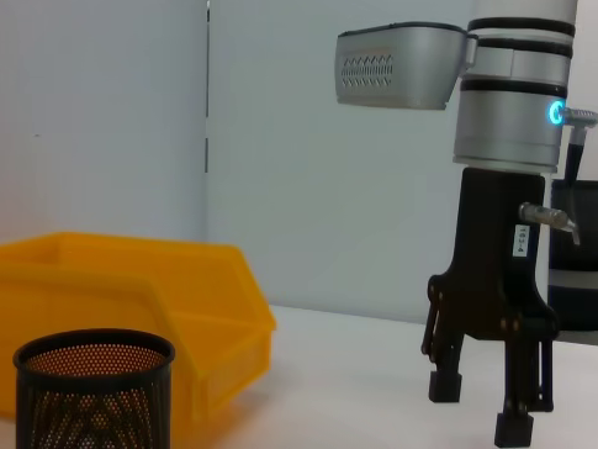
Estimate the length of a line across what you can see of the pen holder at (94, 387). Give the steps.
Actual size: about 7.5 cm
Opposite edges: (16, 389), (170, 389)
Size in the image = 170 - 16 = 154 px
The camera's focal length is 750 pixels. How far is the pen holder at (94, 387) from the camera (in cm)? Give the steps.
Distance from the camera = focal length * actual size / size in the image = 750 * 7.5 / 154 = 36.5 cm
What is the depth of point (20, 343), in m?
0.55
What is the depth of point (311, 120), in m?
0.89
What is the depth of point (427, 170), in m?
0.84
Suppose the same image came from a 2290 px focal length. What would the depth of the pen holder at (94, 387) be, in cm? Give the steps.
Distance from the camera = focal length * actual size / size in the image = 2290 * 7.5 / 154 = 111.5 cm
